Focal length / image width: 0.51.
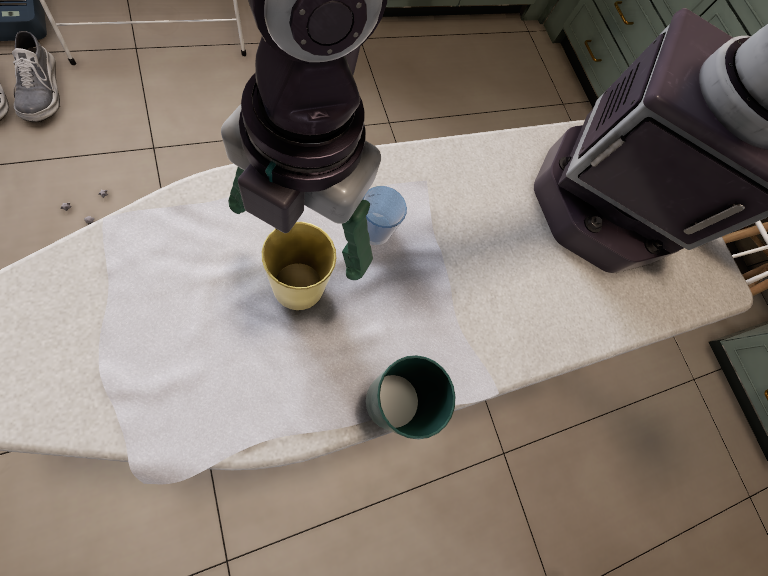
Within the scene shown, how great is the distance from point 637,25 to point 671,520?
1.885 meters

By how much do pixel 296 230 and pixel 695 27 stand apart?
1.614ft

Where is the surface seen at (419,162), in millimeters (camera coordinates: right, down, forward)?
(51, -181, 579)

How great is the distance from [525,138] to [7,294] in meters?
0.697

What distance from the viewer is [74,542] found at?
105.4 cm

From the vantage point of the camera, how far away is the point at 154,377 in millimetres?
422

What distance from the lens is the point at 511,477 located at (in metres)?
1.346

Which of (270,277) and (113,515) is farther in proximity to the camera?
(113,515)

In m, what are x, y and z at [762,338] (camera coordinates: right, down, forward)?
(1.355, 0.181, 1.438)

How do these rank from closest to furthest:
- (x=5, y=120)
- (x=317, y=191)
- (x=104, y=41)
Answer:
1. (x=317, y=191)
2. (x=5, y=120)
3. (x=104, y=41)

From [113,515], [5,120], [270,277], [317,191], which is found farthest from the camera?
[5,120]

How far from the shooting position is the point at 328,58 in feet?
0.516

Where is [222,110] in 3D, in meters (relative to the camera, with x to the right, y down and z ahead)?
(-0.616, -0.677, 1.533)

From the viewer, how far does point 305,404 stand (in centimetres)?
44.5

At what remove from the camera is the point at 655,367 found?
1596mm

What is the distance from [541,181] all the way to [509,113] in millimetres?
1456

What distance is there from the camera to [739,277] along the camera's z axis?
0.643m

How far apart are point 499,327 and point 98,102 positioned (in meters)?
1.648

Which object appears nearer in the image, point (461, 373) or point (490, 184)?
point (461, 373)

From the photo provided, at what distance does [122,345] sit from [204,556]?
0.982 meters

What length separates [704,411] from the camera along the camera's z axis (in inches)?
62.30

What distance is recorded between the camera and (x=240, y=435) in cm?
42.3

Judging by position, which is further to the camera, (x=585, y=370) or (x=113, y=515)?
(x=585, y=370)
